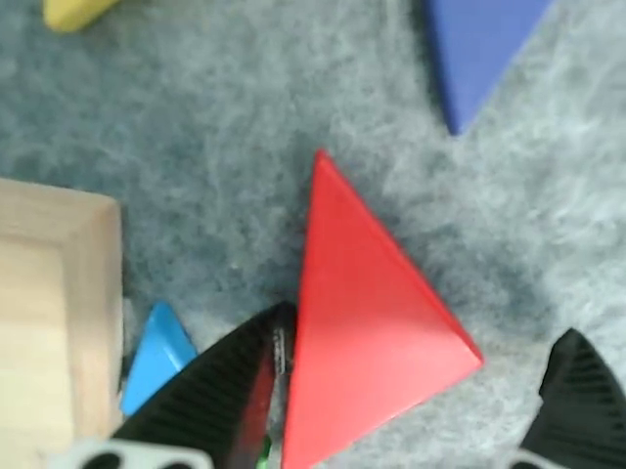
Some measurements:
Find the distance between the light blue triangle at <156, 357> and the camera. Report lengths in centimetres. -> approximately 11.2cm
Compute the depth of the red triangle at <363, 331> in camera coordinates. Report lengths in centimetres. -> approximately 10.5cm
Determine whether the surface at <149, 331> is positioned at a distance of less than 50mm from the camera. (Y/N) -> N
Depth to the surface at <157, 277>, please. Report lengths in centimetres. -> approximately 11.3cm
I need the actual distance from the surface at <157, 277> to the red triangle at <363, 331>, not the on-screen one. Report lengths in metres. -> approximately 0.054m
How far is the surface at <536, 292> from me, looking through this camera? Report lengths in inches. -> approximately 4.4in
